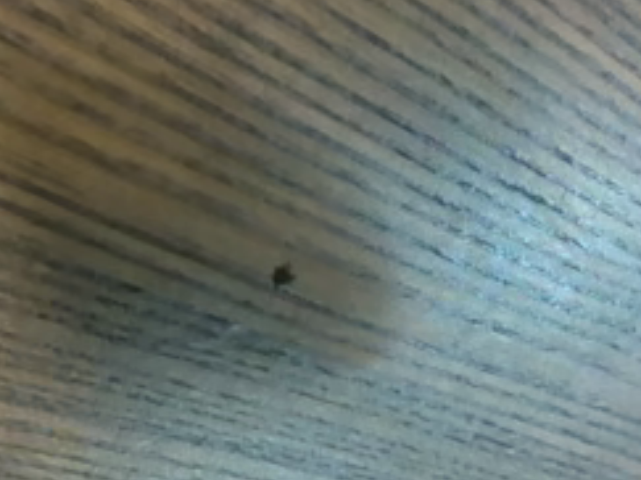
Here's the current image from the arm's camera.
What is the depth value of point column 98, row 133, in centimetres? Number only. 8.6
Give the depth of point column 270, row 75 relative to the camera. Answer in centimetres. Number only. 9.0
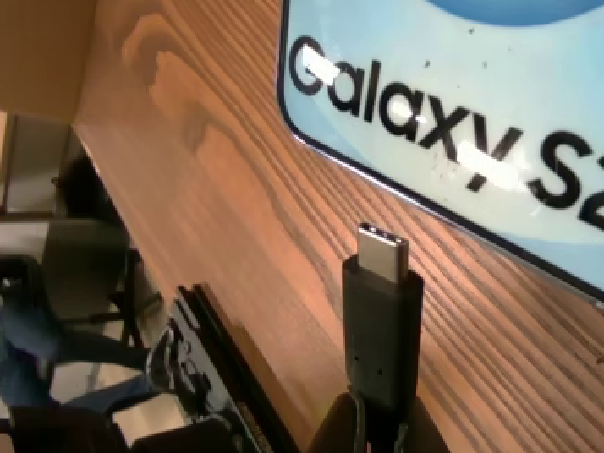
What is the depth value of point column 322, row 174, in centimetres? Number only. 34.1
Give the depth of point column 312, row 201 relative to the camera. Answer in centimetres. Number only. 34.9
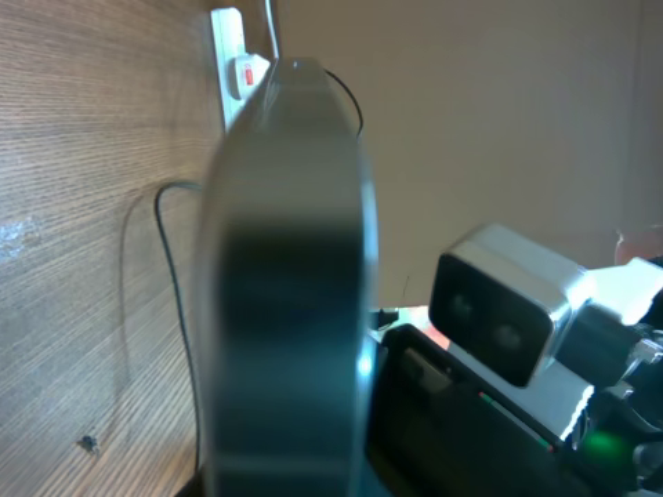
What is the depth value of point column 82, row 163, in centimetres? Number only. 26.6
Give the depth of point column 496, row 73 relative to the camera. Answer in centimetres. Number only. 81.9
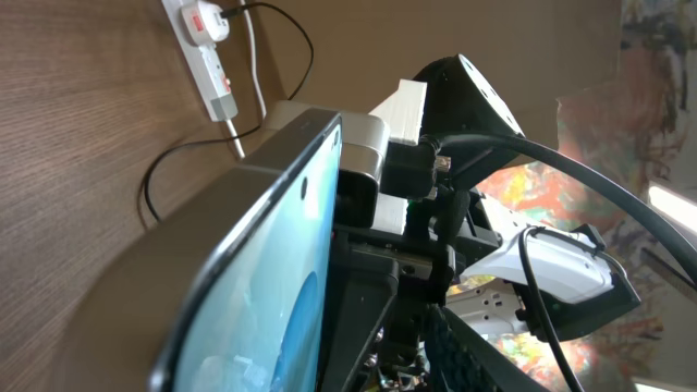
What is the depth value of point column 638, row 98, in centimetres? Number only. 219.6
Give the depth of point column 107, row 180 relative to the camera. Answer in centimetres. Number only. 29.8
